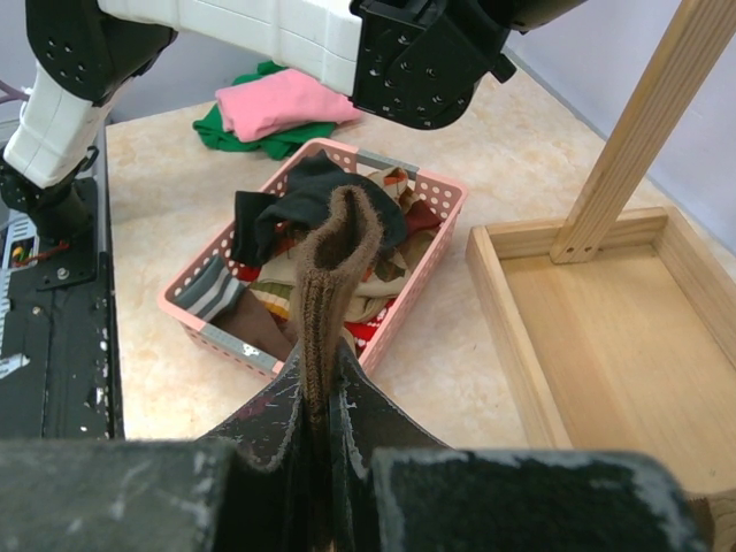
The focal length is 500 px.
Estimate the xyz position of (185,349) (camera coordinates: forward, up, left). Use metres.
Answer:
(0.526, -0.079, 0.197)

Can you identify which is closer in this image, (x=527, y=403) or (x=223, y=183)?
(x=527, y=403)

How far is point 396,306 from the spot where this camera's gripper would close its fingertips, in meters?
0.313

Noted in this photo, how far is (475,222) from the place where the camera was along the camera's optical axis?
2.115 ft

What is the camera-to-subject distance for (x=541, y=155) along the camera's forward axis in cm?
72.8

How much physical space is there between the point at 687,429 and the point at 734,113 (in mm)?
375

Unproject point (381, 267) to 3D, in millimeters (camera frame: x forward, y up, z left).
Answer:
(524, 9, -13)

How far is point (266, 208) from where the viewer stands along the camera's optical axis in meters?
0.537

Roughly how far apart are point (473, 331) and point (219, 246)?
28.6cm

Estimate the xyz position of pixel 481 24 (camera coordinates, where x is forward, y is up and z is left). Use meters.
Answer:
(0.239, 0.119, -0.054)

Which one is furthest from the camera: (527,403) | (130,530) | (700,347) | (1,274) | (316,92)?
(316,92)

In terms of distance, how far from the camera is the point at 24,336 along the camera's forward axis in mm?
526

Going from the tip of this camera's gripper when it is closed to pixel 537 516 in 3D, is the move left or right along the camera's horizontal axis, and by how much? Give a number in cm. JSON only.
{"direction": "right", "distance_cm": 2.3}

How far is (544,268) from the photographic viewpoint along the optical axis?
589 mm

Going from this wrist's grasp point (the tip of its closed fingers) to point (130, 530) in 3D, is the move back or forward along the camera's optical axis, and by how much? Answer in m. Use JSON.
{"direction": "back", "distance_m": 0.119}

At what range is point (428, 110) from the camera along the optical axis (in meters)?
0.272

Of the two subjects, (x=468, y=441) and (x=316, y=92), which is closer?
(x=468, y=441)

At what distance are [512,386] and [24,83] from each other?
84.5 centimetres

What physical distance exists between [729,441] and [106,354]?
0.614 meters

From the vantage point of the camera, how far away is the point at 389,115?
0.931 feet

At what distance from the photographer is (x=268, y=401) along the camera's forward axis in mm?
93

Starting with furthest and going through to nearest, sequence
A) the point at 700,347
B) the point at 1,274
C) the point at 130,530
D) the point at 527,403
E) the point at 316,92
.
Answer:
the point at 316,92
the point at 1,274
the point at 700,347
the point at 527,403
the point at 130,530

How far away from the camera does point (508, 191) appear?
68.2 cm

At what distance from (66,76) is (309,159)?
266 millimetres

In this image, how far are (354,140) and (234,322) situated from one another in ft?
1.228

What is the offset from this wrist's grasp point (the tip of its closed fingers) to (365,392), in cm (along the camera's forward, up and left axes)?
(-4.9, -0.2, -1.2)
